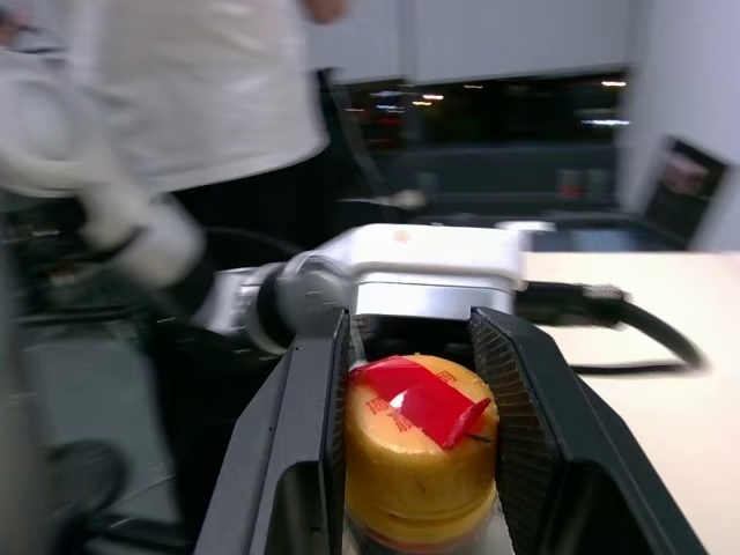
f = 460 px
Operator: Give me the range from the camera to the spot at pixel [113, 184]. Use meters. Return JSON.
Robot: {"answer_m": 0.267}
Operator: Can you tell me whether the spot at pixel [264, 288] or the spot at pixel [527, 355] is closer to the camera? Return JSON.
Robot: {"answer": "spot at pixel [527, 355]"}
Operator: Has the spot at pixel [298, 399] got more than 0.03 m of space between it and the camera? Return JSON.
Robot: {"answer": true}
